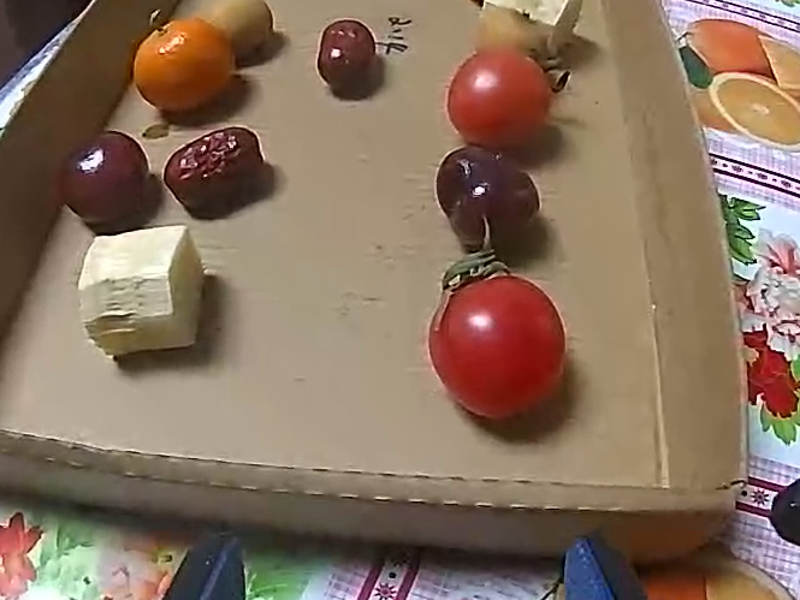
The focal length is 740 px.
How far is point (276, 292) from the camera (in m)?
0.206
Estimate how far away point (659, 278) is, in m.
0.202
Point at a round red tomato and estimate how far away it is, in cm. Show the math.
Position in the image: (497, 345)
Endpoints: (468, 285), (531, 411)
Span in pixels = sqrt((531 - 468)**2 + (411 - 285)**2) = 141 px
Physical span ~ 3.3 cm
Distance = focal length * physical span / span in pixels = 740 * 3.3 / 141 = 17.3 cm
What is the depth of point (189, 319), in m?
0.190
